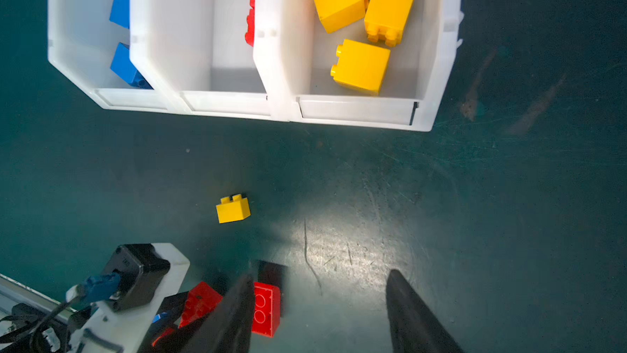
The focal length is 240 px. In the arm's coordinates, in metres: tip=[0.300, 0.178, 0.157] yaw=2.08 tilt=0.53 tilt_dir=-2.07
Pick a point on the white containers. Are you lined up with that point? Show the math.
White containers: at (227, 103)
Where the gripper would land: (355, 202)
Gap right in the image ~ -0.115 m
Gap up in the image ~ 0.090 m
Image right, in the arm's axes = (cos(yaw), sin(yaw)) = (cos(2.08), sin(2.08)) = (-0.487, 0.873)
Image up, in the arm's axes = (-sin(yaw), cos(yaw)) = (-0.873, -0.487)
Move = gap right * image right + gap up * image up = -0.115 * (-0.487, 0.873) + 0.090 * (-0.873, -0.487) = (-0.023, -0.144) m
New position = tip + move = (0.300, 0.178) + (-0.023, -0.144) = (0.277, 0.034) m
Distance to move = sqrt((-0.023)**2 + (-0.144)**2) = 0.146 m
Lined up (within 0.02 m)? 0.146 >= 0.02, so no
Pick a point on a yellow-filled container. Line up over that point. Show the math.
Yellow-filled container: at (356, 110)
Where the gripper would land: (355, 202)
Gap right in the image ~ 0.005 m
Gap up in the image ~ 0.079 m
Image right, in the arm's axes = (cos(yaw), sin(yaw)) = (cos(2.08), sin(2.08)) = (-0.487, 0.873)
Image up, in the arm's axes = (-sin(yaw), cos(yaw)) = (-0.873, -0.487)
Move = gap right * image right + gap up * image up = 0.005 * (-0.487, 0.873) + 0.079 * (-0.873, -0.487) = (-0.071, -0.034) m
New position = tip + move = (0.300, 0.178) + (-0.071, -0.034) = (0.229, 0.144) m
Distance to move = sqrt((-0.071)**2 + (-0.034)**2) = 0.079 m
Already lined up (within 0.02 m)? 0.079 >= 0.02, so no
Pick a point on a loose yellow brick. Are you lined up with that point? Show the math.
Loose yellow brick: at (233, 209)
Where the gripper would land: (355, 202)
Gap right in the image ~ -0.130 m
Gap up in the image ~ -0.012 m
Image right, in the arm's axes = (cos(yaw), sin(yaw)) = (cos(2.08), sin(2.08)) = (-0.487, 0.873)
Image up, in the arm's axes = (-sin(yaw), cos(yaw)) = (-0.873, -0.487)
Move = gap right * image right + gap up * image up = -0.130 * (-0.487, 0.873) + (-0.012) * (-0.873, -0.487) = (0.074, -0.108) m
New position = tip + move = (0.300, 0.178) + (0.074, -0.108) = (0.374, 0.070) m
Distance to move = sqrt(0.074**2 + (-0.108)**2) = 0.131 m
Lined up (within 0.02 m)? 0.131 >= 0.02, so no
